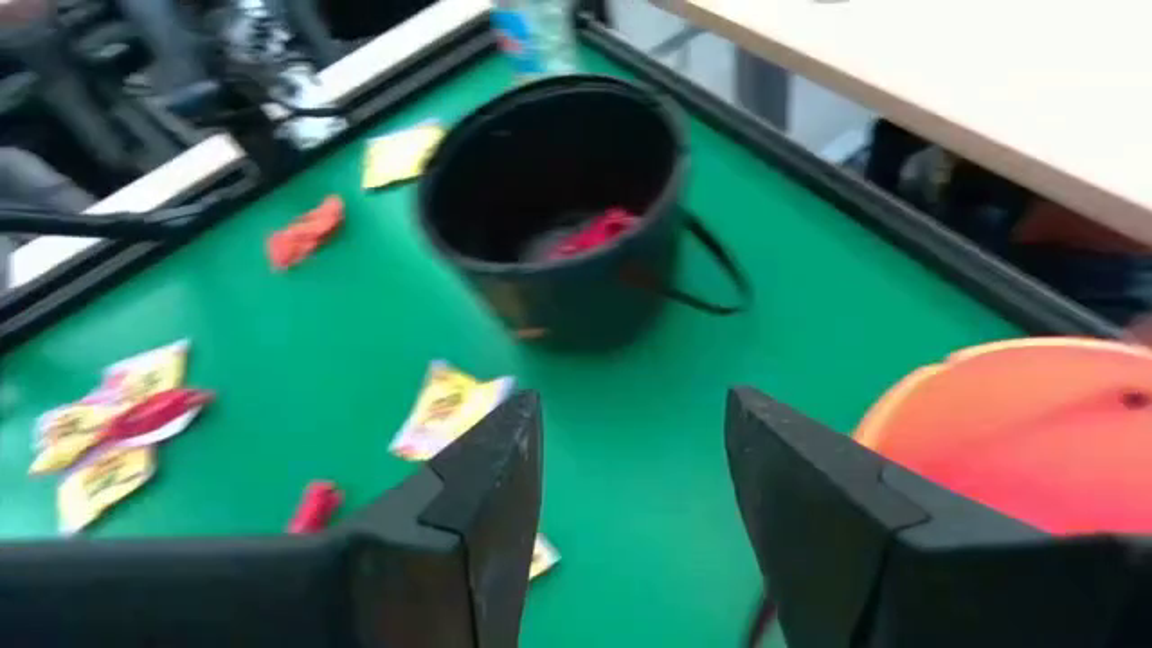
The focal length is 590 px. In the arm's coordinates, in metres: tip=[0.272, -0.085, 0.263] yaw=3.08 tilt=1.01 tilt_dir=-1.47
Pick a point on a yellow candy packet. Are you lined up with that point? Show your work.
Yellow candy packet: at (458, 398)
Where the gripper would land if lowered vertically: (717, 636)
Error right in the image ≈ -0.160 m
Error up in the image ≈ 0.154 m
Image right, in the arm's axes = (cos(yaw), sin(yaw)) = (cos(3.08), sin(3.08)) = (-0.998, 0.062)
Image up, in the arm's axes = (-sin(yaw), cos(yaw)) = (-0.062, -0.998)
Move = error right · image right + error up · image up = -0.160 · (-0.998, 0.062) + 0.154 · (-0.062, -0.998) = (0.150, -0.164) m
New position = tip + move = (0.272, -0.085) + (0.150, -0.164) = (0.422, -0.249) m
Length of the move = √(0.150² + (-0.164)²) = 0.222 m
Lined up (within 0.02 m)? 0.222 ≥ 0.02, so no
